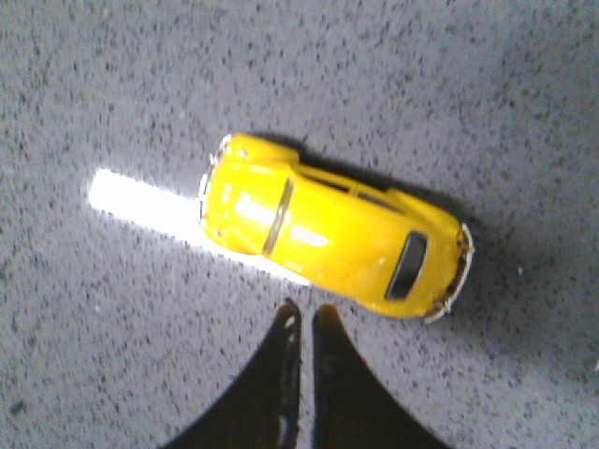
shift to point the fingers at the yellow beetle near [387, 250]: right by 1 inch and up by 0 inches
